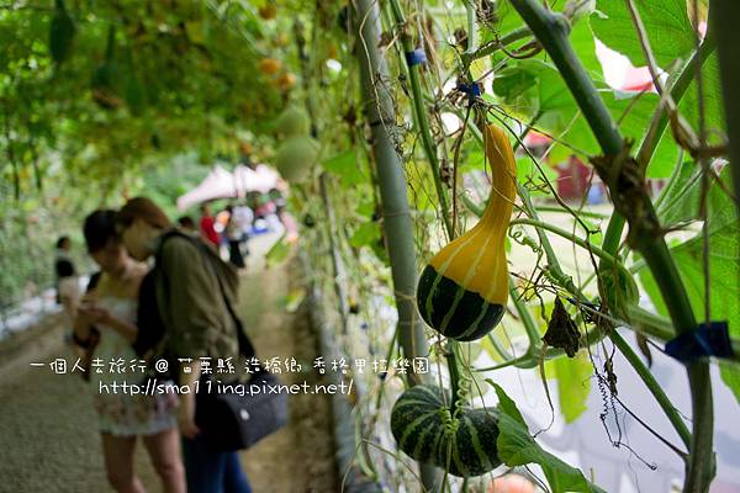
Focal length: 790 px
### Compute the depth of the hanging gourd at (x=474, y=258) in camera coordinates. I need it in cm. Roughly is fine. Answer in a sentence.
Relative to the camera, the hanging gourd at (x=474, y=258) sits at a depth of 58 cm.

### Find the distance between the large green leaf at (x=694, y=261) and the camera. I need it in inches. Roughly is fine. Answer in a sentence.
The large green leaf at (x=694, y=261) is at a depth of 23 in.

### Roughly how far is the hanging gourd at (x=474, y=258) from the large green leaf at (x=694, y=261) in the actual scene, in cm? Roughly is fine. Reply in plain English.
Straight-line distance, the hanging gourd at (x=474, y=258) to the large green leaf at (x=694, y=261): 17 cm.

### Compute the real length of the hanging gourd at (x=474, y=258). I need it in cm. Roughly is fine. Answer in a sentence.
The length of the hanging gourd at (x=474, y=258) is about 16 cm.

